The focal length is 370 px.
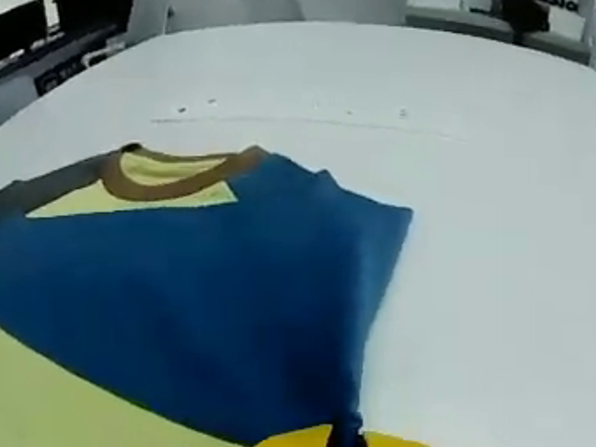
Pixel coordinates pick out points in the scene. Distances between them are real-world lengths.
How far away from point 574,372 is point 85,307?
235 millimetres

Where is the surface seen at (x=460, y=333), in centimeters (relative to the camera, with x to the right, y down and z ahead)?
(7.0, 4.7, 14.4)

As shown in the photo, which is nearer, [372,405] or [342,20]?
[372,405]

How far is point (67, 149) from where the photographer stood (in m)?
0.345

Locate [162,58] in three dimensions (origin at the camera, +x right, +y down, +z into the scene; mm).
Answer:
(-267, -321, 632)

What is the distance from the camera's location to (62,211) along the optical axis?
241mm

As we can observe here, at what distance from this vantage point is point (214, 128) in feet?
1.067

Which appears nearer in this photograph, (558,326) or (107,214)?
(558,326)

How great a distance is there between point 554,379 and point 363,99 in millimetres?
314

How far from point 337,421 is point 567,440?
0.308ft

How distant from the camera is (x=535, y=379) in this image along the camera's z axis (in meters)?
0.121

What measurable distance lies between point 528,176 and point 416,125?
109mm

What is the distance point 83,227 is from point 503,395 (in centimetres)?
25.6

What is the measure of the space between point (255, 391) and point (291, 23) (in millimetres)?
875

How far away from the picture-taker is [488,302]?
0.155 meters

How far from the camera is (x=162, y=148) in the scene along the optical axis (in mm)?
306

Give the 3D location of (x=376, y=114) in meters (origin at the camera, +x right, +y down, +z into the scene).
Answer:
(0.070, -0.102, 0.328)

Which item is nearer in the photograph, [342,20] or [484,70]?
[484,70]

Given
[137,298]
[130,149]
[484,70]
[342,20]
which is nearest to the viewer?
[137,298]

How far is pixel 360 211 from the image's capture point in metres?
0.199

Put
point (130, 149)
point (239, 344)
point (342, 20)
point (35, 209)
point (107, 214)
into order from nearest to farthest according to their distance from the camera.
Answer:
point (239, 344) < point (107, 214) < point (35, 209) < point (130, 149) < point (342, 20)

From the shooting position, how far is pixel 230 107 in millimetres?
363

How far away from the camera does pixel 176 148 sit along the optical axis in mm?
302
